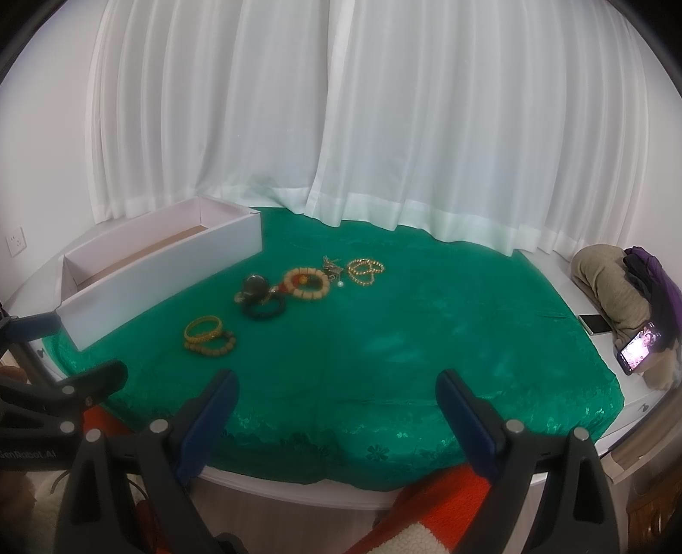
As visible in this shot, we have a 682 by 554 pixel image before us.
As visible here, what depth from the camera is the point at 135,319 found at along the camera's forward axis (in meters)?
0.381

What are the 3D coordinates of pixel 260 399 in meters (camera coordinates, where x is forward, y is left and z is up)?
(0.283, 0.097, -0.146)

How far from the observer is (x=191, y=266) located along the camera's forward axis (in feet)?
1.541

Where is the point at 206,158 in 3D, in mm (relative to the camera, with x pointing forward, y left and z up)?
(771, 463, 420)

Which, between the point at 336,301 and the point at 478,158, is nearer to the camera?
the point at 336,301

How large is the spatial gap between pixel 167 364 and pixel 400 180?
2.322 ft

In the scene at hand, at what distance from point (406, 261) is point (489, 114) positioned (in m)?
0.511

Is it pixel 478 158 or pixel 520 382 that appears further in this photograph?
pixel 478 158

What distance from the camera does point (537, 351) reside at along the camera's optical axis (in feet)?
1.234

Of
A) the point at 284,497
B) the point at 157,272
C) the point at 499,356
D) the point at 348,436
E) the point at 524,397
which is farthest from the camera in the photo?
the point at 284,497

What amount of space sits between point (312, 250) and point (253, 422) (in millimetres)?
442

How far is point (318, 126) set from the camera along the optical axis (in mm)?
722

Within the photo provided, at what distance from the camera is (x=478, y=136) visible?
602 mm

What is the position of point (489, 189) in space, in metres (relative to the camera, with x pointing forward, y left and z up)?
(0.670, -0.438, 0.266)

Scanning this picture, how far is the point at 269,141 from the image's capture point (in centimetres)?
75.0

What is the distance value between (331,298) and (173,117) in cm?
86.7

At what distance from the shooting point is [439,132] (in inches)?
25.66

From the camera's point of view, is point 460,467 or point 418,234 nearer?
point 460,467

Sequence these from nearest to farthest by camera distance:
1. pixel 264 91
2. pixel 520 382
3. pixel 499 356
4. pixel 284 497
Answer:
pixel 520 382, pixel 499 356, pixel 284 497, pixel 264 91

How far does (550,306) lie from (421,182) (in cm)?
50.2

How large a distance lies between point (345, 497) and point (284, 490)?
0.550 feet

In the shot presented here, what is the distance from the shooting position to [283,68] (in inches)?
24.15

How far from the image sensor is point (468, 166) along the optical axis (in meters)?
0.642
